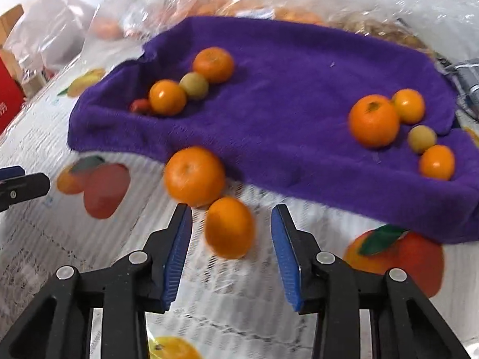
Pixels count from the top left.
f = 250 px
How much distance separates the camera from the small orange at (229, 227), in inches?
5 in
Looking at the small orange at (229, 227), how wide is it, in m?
0.03 m
